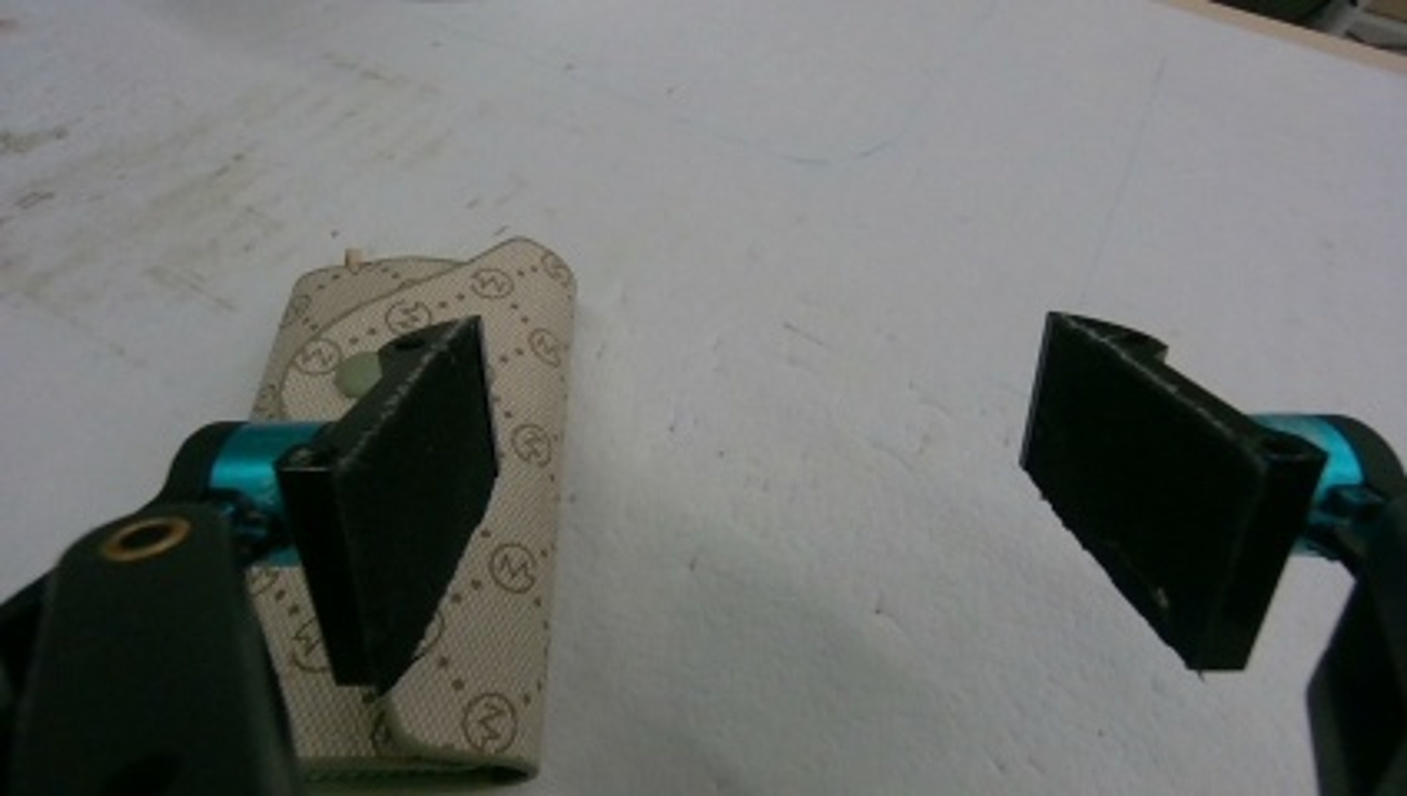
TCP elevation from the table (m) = 0.04
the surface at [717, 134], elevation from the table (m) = 0.00
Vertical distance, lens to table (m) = 0.14
